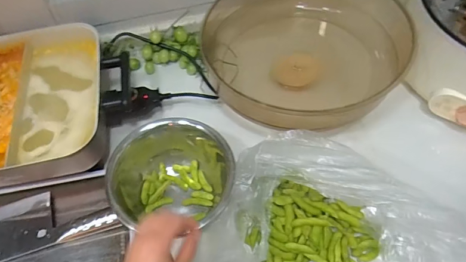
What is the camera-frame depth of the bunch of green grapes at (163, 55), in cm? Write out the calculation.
Edge pixels: (136, 58), (199, 58)
Actual size across the view: about 13.3 cm
Size in the image = 199 - 136 = 63 px
Focal length: about 340 px
Distance from the camera = focal length * actual size / size in the image = 340 * 13.3 / 63 = 71.8 cm
